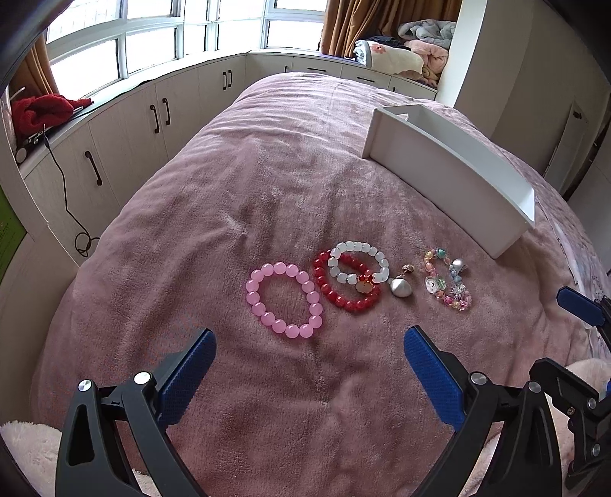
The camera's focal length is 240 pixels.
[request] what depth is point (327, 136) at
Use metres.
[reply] 0.380 metres
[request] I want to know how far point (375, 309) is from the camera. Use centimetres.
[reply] 21.5 centimetres
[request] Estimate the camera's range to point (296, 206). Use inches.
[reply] 10.7 inches
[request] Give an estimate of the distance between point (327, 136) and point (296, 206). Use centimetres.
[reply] 20.1 centimetres
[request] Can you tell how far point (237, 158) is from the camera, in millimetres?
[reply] 307 millimetres
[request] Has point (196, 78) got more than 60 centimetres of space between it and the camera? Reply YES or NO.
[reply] YES
